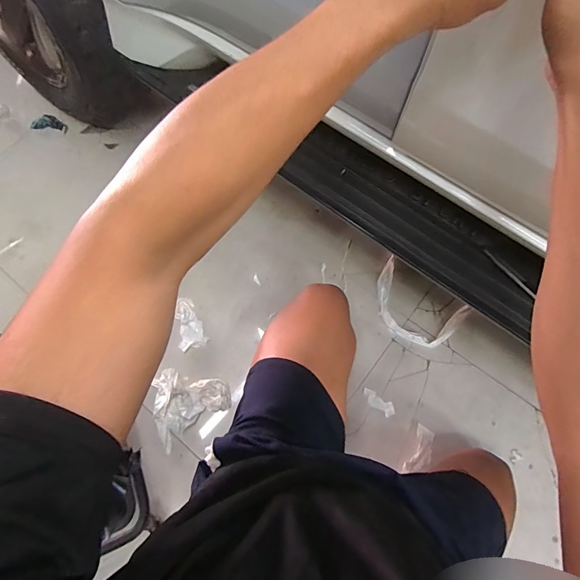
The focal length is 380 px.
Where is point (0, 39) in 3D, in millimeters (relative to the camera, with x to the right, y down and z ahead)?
(-893, -773, 1168)

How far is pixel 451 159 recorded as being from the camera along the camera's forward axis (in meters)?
0.57

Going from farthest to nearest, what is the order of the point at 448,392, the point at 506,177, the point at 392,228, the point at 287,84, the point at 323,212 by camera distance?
the point at 323,212
the point at 448,392
the point at 392,228
the point at 506,177
the point at 287,84

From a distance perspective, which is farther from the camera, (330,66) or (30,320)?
(330,66)

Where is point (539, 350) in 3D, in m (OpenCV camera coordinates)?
(0.179, 0.043, 0.272)

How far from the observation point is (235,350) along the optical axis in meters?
0.99

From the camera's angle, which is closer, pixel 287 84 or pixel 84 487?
pixel 84 487

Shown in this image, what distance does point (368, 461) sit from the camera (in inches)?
22.94

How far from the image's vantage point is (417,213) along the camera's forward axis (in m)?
0.72

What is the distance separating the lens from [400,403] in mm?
930

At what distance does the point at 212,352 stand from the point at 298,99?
2.690ft

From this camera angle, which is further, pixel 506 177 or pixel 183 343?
pixel 183 343

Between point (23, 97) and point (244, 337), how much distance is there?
3.906 feet

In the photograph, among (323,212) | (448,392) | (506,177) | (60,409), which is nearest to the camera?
(60,409)

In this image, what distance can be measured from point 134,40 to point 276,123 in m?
0.80

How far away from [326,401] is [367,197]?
40.1cm

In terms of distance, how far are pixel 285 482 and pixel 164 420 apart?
637mm

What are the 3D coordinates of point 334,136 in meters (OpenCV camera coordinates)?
(0.085, -0.294, 0.724)

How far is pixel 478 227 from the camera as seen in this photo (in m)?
0.66

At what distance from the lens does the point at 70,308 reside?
0.629 ft

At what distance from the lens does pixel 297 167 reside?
0.76 m

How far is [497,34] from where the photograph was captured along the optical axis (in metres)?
0.37

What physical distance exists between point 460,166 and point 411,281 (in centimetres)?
52.3
